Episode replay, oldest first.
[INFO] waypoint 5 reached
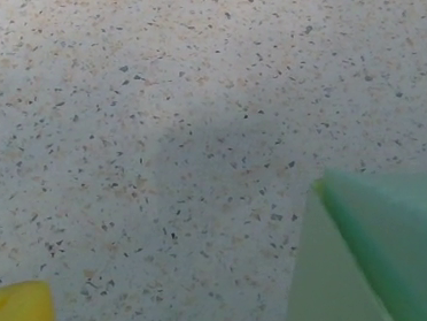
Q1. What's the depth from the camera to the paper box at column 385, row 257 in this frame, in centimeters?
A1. 6.3 centimetres

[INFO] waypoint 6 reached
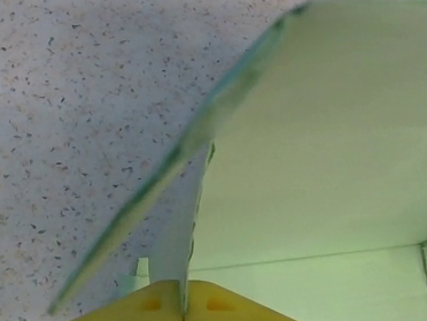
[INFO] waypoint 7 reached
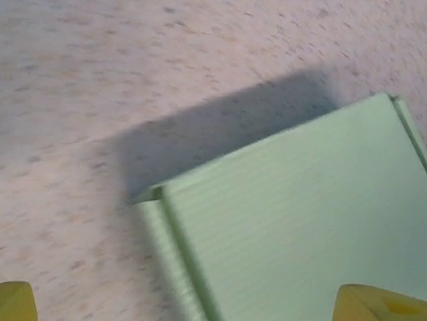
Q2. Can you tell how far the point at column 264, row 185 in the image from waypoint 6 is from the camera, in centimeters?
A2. 12.4 centimetres

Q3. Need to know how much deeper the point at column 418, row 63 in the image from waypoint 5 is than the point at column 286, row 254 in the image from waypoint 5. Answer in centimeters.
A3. 6.9 centimetres

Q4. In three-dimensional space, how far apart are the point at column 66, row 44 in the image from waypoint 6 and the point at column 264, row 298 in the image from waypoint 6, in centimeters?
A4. 17.5 centimetres

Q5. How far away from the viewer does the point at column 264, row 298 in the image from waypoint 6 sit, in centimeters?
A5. 21.0 centimetres

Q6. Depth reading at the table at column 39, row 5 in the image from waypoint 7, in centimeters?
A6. 21.2 centimetres

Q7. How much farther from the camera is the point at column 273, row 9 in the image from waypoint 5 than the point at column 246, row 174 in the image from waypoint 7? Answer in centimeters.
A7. 6.5 centimetres

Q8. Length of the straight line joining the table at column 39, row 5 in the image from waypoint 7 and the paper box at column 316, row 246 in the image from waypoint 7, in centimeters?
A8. 17.5 centimetres

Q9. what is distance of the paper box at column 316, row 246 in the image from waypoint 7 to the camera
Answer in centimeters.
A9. 20.6 centimetres

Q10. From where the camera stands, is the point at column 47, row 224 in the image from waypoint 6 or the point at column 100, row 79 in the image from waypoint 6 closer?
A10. The point at column 47, row 224 in the image from waypoint 6

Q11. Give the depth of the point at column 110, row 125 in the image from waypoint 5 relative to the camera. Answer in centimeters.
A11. 20.7 centimetres

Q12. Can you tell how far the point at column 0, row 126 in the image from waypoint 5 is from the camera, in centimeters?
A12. 19.8 centimetres

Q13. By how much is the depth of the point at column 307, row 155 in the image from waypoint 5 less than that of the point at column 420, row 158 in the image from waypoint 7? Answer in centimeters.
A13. 3.2 centimetres

